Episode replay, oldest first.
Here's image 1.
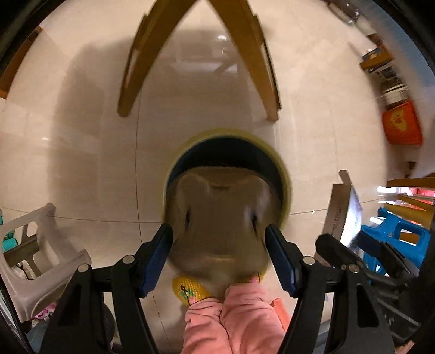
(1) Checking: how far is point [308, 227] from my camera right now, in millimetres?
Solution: 369
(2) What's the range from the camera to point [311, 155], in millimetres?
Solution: 366
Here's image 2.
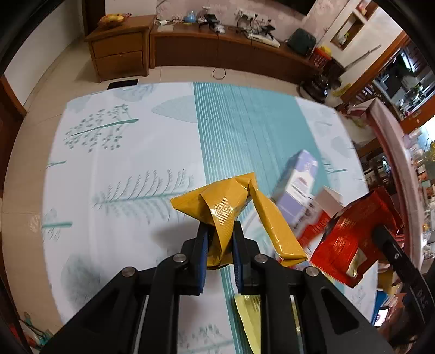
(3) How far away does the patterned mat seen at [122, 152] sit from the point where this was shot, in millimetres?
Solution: 186
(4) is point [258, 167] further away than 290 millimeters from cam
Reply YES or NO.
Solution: NO
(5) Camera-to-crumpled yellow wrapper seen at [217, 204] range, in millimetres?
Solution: 108
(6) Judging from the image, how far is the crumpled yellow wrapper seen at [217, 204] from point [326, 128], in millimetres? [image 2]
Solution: 344
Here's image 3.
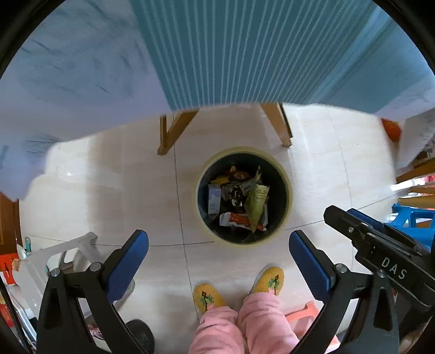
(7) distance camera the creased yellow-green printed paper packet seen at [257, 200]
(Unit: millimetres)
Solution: 403
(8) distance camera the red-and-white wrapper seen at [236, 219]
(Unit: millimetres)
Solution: 466
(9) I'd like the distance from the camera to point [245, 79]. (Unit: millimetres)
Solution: 86
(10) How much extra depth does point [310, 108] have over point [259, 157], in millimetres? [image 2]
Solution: 83
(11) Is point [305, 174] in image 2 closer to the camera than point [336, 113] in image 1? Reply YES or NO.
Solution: YES
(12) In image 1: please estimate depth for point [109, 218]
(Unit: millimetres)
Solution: 313
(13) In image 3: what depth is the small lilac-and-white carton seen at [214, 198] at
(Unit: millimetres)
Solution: 478
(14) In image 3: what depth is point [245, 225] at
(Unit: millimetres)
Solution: 464
